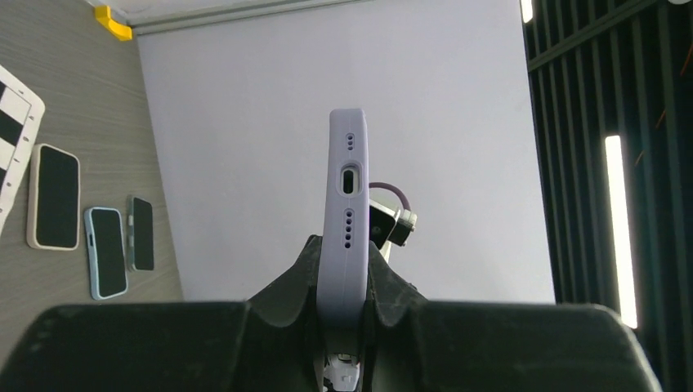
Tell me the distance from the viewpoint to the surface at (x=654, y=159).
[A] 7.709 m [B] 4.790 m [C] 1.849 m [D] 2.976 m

[C]

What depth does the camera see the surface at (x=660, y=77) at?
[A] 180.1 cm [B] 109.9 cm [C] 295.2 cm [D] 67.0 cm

[A]

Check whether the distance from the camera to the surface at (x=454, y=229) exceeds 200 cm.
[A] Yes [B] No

[B]

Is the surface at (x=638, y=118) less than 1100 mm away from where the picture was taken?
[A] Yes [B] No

[B]

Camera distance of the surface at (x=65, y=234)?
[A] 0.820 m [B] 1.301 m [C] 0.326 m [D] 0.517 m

[D]

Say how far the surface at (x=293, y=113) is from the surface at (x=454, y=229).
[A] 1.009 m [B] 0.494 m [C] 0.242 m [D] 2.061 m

[B]

